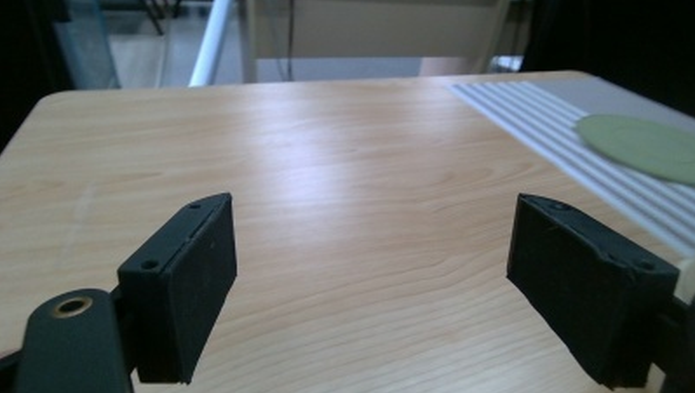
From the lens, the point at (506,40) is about 1906 mm away.
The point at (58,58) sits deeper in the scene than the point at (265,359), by 897 mm.
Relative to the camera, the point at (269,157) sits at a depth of 345 mm.
